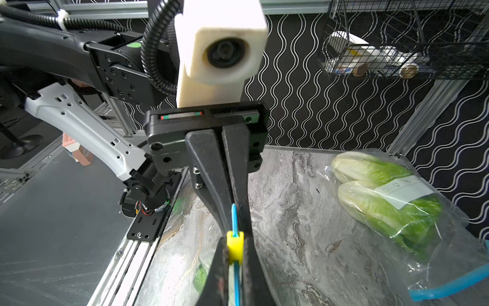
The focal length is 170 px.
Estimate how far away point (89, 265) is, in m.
0.38
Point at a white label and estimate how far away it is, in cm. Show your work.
Position in the image: (405, 189)
Opposite edges: (398, 178), (409, 201)
Size in pixels = √((409 − 398)² + (201 − 178)²) = 25 px
Actual size ≈ 5.2 cm
Distance from the camera = focal length × actual size ÷ size in pixels = 170 × 5.2 ÷ 25 = 35.4 cm
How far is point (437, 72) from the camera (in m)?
0.38
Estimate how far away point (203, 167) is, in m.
0.11
